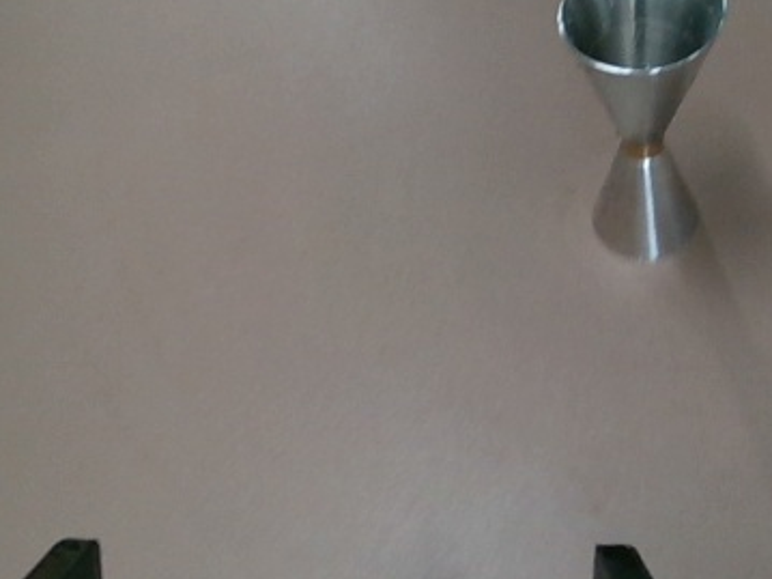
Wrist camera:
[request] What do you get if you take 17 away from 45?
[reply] Twenty-eight
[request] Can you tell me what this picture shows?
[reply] A shiny metal double-ended jigger stands near the top right of a plain greyish-brown surface, with two dark gripper tips at the bottom edge.
[request] Please state the horizontal and vertical adjustment that aligns the gripper's axis with the steel measuring cup located at x=644, y=100. Measure in millimetres.
[reply] right: 87 / up: 99
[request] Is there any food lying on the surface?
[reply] No, there is no food on the surface.
[request] What is the remaining forward travel for the fingers to reach the steel measuring cup located at x=644, y=100 in millimetres? Number only.
[reply] 112
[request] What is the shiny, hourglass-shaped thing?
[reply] It's a metal jigger, a small double-ended measuring cup for drinks.
